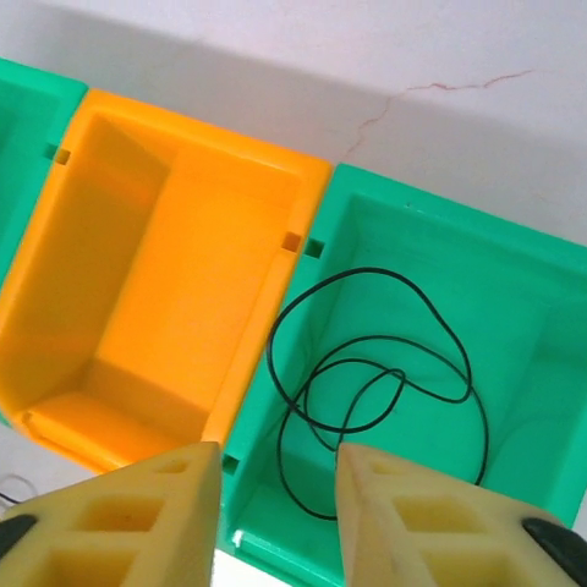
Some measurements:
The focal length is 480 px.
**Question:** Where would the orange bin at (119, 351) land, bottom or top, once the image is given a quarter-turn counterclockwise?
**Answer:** bottom

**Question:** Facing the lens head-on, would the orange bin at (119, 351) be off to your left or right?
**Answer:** right

